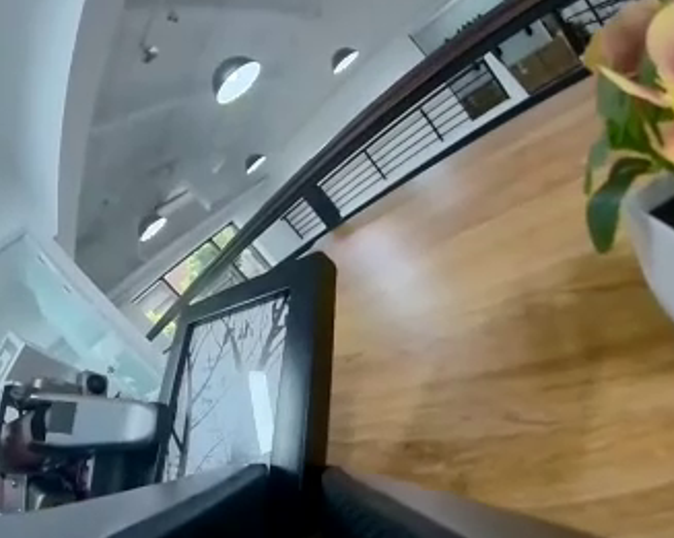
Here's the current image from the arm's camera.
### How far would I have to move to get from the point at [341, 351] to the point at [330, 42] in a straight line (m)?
5.845 m or so.

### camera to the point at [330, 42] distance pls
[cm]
Maybe 471.8 cm.

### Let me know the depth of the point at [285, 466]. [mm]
97 mm, roughly.

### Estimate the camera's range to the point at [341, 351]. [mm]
328 mm or so.

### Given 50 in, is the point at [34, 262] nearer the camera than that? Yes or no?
No.

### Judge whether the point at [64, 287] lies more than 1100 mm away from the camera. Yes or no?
Yes.

